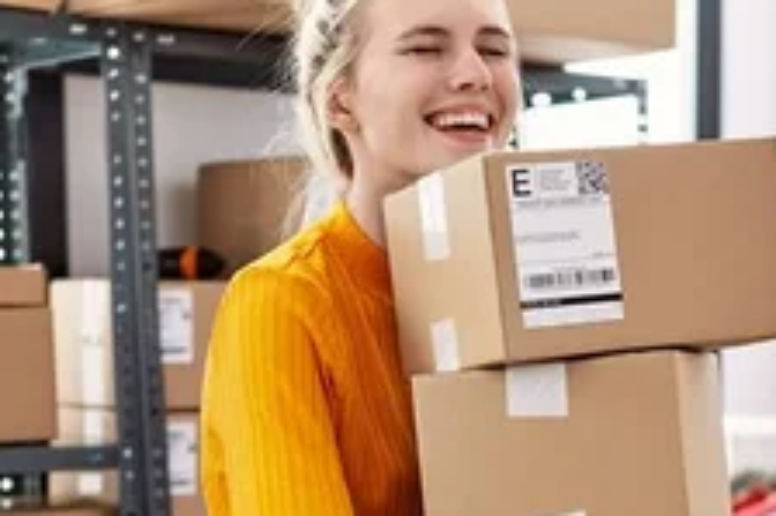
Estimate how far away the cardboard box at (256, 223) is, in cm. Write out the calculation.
Edges: (229, 159), (229, 275)
Real span: about 17.1 cm
Span in pixels = 275 - 159 = 116 px
Focal length: about 1980 px
Depth = focal length * real span / span in pixels = 1980 * 17.1 / 116 = 291.9 cm
